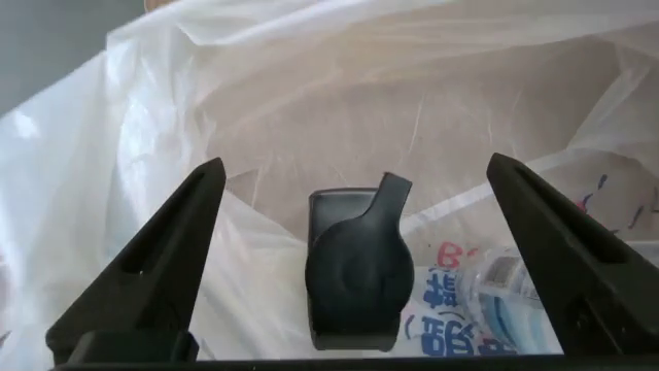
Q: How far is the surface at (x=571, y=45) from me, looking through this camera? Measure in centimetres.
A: About 23.6 centimeters.
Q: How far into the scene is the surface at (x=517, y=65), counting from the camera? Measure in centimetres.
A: About 23.6 centimeters.
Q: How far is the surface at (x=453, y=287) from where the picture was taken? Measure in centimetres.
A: About 20.1 centimeters.
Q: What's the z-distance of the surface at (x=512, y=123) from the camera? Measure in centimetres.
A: About 24.0 centimeters.
